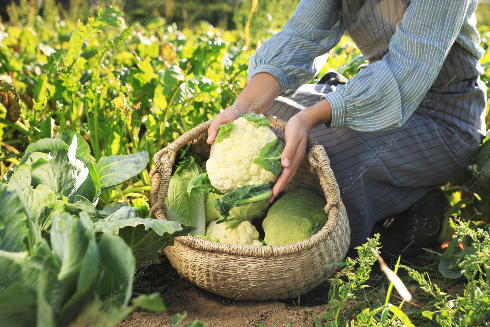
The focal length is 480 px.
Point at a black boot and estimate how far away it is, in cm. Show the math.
Position in the image: (415, 227)
Edge pixels: (384, 260), (445, 195)
Size in pixels = sqrt((445 - 384)^2 + (260 - 195)^2) = 89 px
Actual size ≈ 22.4 cm
Distance from the camera = focal length * actual size / size in pixels = 480 * 22.4 / 89 = 120.8 cm
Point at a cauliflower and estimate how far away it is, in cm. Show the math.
Position in the image: (241, 165)
Edge pixels: (217, 221), (268, 119)
Size in pixels = sqrt((268 - 217)^2 + (221 - 119)^2) = 114 px
Actual size ≈ 24.9 cm
Distance from the camera = focal length * actual size / size in pixels = 480 * 24.9 / 114 = 104.8 cm
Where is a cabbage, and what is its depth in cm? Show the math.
Position in the image: (185, 201)
Edge pixels: (182, 161), (190, 233)
Size in pixels = sqrt((190 - 182)^2 + (233 - 161)^2) = 72 px
Actual size ≈ 16.9 cm
Distance from the camera = focal length * actual size / size in pixels = 480 * 16.9 / 72 = 112.7 cm
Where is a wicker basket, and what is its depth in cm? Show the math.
Position in the image: (257, 260)
Edge pixels: (150, 214), (345, 251)
Size in pixels = sqrt((345 - 150)^2 + (251 - 214)^2) = 198 px
Actual size ≈ 39.3 cm
Distance from the camera = focal length * actual size / size in pixels = 480 * 39.3 / 198 = 95.3 cm
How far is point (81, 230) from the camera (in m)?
0.626
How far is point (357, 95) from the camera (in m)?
1.018
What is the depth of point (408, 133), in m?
1.129
